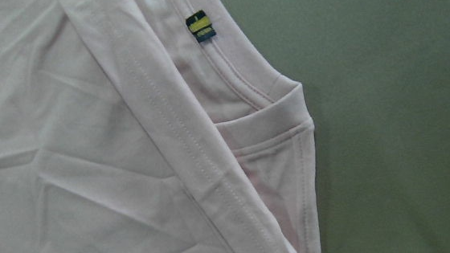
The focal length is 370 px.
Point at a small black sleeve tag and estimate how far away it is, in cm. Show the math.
Location: (198, 25)
Edges: (193, 15), (207, 38)
Size in the image = sqrt((207 - 193)**2 + (38 - 15)**2) = 27 px
Physical size ~ 1.5 cm
Distance from the camera = focal length * physical size / size in the image = 370 * 1.5 / 27 = 20.6 cm
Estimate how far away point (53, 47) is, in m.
0.21
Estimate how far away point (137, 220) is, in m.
0.21
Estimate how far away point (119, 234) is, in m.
0.21
